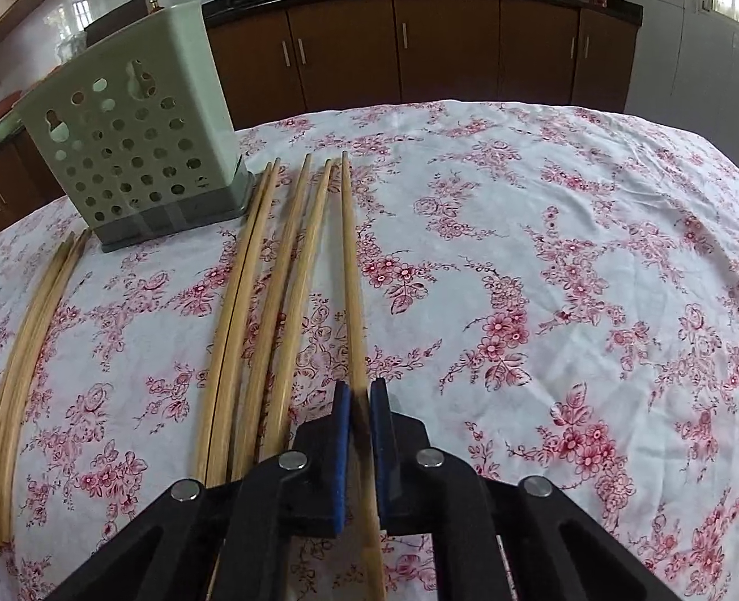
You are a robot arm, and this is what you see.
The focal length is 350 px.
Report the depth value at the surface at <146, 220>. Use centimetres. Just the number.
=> 20.0
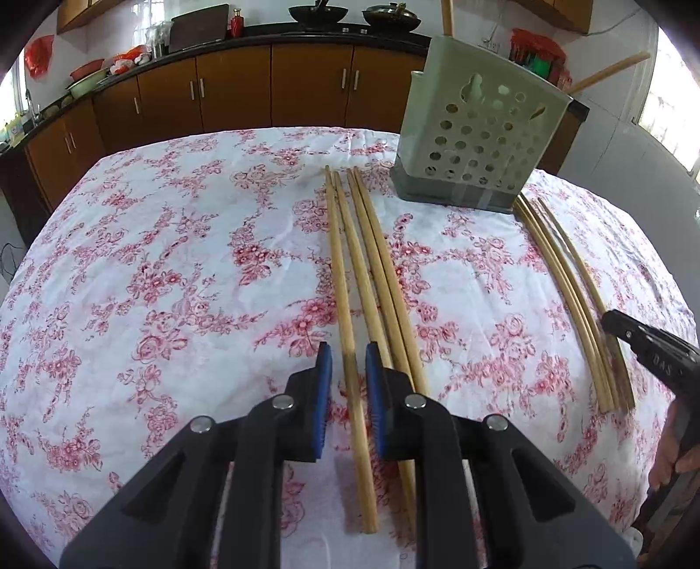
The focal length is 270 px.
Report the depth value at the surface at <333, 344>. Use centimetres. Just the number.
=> 13.3
